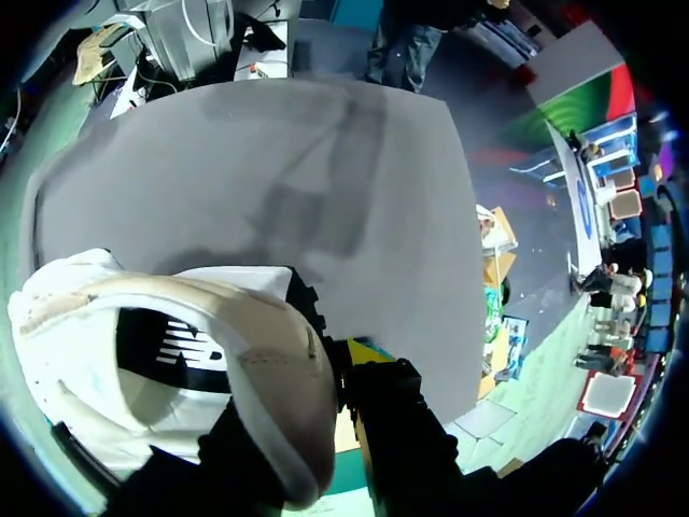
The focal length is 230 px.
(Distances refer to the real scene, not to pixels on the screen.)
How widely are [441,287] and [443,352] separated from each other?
0.543ft

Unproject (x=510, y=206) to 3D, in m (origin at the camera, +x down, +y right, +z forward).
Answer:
(-0.469, 1.568, 1.584)

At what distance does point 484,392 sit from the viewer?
1188mm

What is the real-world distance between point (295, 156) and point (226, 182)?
5.79 inches

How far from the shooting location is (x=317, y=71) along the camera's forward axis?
122.1 cm

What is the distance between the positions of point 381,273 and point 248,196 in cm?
30.2

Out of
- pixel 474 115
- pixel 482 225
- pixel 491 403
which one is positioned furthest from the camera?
pixel 474 115

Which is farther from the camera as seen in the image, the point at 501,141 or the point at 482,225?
the point at 501,141

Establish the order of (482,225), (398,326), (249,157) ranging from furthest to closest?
(482,225) > (398,326) > (249,157)

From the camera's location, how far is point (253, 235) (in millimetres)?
398

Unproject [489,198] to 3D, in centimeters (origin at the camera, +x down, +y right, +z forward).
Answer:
(-48.1, 123.0, 150.4)

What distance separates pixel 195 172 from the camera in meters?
0.373

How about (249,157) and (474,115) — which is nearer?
(249,157)

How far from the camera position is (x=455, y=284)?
499 mm

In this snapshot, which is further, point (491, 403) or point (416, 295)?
point (491, 403)

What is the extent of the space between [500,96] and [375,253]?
324.1 centimetres

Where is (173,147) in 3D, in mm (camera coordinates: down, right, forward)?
(-244, -358, 360)

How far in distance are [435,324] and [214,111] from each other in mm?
709

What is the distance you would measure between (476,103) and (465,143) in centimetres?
77.0

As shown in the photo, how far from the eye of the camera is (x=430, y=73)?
1497 millimetres

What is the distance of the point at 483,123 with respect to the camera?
161.3 centimetres

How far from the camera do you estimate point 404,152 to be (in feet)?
1.596

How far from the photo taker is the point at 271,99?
41.6cm
